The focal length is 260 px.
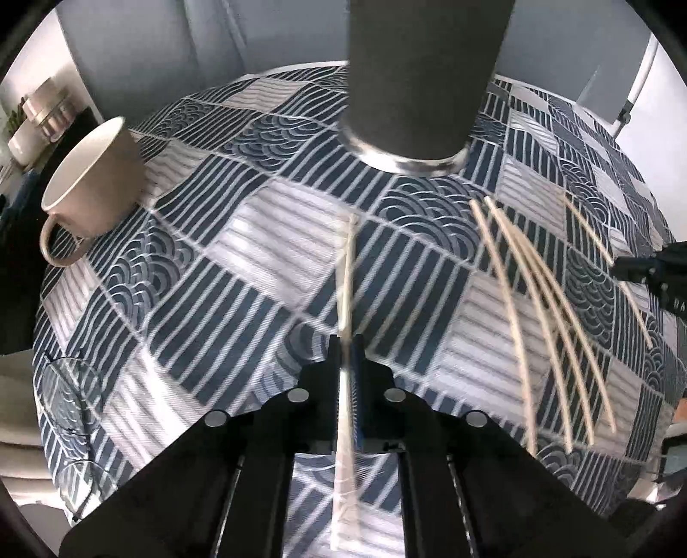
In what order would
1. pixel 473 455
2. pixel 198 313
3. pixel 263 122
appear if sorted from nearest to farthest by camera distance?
pixel 473 455 → pixel 198 313 → pixel 263 122

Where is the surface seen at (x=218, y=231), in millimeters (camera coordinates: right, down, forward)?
(-82, -32, 159)

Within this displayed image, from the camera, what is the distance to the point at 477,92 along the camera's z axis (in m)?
0.126

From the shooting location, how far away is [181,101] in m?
0.247

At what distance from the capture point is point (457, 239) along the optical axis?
0.519 feet

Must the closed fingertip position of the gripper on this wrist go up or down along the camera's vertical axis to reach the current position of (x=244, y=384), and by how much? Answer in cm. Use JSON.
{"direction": "down", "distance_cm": 1.8}

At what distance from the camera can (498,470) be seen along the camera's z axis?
45 mm

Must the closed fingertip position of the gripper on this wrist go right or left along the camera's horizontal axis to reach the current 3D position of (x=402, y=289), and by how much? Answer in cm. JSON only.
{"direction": "right", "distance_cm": 3.4}

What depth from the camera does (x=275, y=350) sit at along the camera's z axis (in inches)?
5.07

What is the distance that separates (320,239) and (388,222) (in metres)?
0.044

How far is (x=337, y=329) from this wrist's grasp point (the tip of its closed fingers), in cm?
1.0

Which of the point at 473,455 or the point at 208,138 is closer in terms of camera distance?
the point at 473,455

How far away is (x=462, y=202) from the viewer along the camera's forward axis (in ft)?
0.562

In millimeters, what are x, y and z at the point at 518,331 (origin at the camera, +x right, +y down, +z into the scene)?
(105, 31, 130)

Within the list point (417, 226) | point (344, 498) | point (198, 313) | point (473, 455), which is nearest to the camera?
point (473, 455)

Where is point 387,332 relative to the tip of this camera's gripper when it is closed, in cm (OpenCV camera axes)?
(2.3, -0.8, 0.3)

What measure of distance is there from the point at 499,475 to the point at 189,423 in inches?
5.55

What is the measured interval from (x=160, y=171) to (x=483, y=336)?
28.7 cm

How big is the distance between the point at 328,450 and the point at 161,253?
16.5 cm

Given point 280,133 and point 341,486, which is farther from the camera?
point 280,133

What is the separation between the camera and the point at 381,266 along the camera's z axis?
0.149m

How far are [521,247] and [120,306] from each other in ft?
0.930

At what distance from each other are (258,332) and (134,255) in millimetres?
122

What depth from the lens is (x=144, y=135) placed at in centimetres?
22.5

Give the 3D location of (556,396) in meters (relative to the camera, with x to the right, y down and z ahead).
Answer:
(0.135, 0.073, 0.113)

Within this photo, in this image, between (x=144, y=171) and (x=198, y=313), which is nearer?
(x=198, y=313)

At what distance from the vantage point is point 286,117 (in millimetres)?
214
